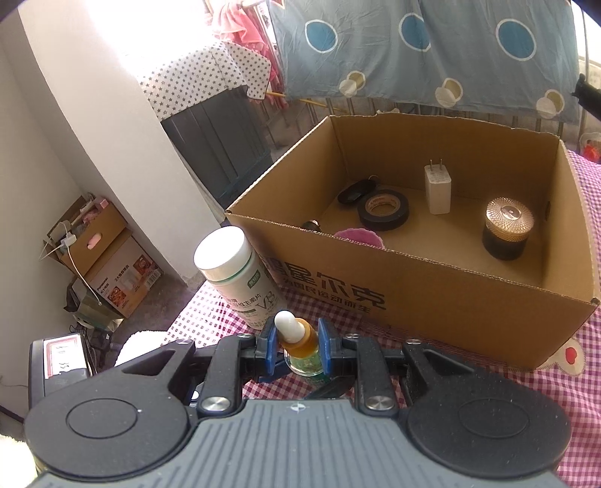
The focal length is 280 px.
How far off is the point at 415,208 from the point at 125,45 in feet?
5.48

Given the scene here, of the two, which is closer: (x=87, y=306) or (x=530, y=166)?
(x=530, y=166)

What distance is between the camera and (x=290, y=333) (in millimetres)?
131

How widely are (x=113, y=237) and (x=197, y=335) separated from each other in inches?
30.28

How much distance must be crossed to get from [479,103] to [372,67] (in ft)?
1.92

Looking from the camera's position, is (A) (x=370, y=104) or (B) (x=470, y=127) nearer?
(B) (x=470, y=127)

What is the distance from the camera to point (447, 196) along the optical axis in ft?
0.94

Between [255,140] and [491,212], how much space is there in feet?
3.94

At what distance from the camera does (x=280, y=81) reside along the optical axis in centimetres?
153.5

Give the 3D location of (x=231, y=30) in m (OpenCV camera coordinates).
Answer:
(-0.402, -1.353, 1.241)

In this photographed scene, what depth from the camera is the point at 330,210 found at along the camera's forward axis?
0.37 m

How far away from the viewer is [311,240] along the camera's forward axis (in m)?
0.20

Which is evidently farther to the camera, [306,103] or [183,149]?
[306,103]

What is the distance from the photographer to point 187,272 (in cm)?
101.5

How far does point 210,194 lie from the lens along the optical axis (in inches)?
44.04

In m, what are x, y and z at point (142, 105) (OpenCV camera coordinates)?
(-0.505, -0.489, 0.713)

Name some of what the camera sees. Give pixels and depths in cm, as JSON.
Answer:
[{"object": "tape roll", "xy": [383, 212], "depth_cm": 33.3}, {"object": "cardboard box", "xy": [432, 297], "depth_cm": 17.3}]

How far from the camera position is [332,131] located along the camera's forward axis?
13.70 inches
